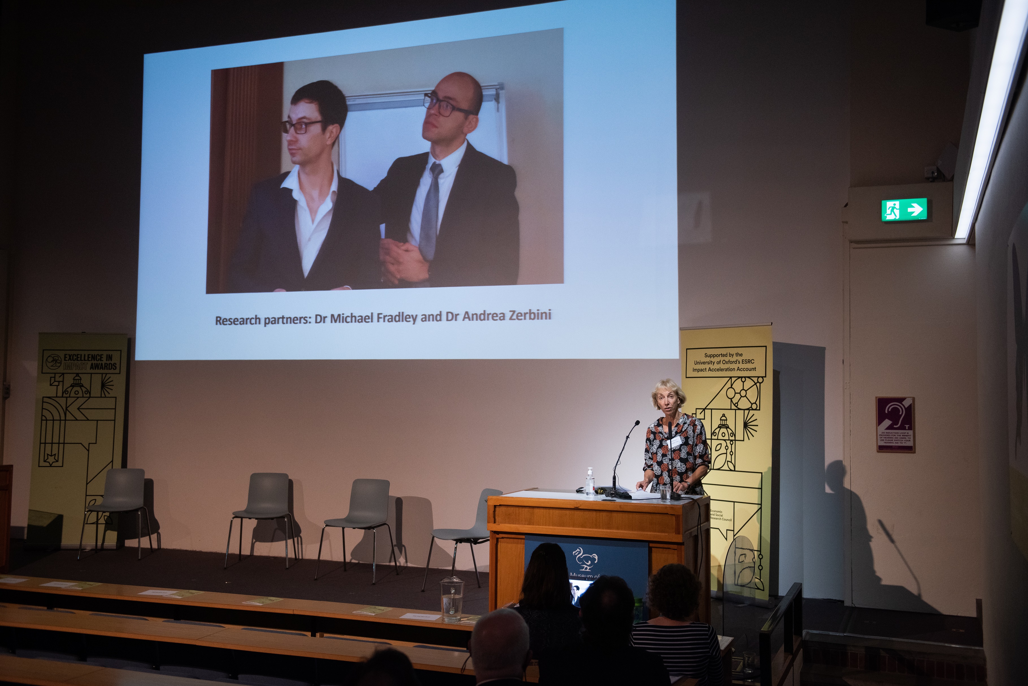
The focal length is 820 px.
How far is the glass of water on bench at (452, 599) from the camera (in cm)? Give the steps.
Endpoints: (452, 576), (452, 623)
Physical size ~ 21.1 cm
Size in the image = 623 - 576 = 47 px
Distance from the camera = focal length * physical size / size in the image = 820 * 21.1 / 47 = 368.1 cm
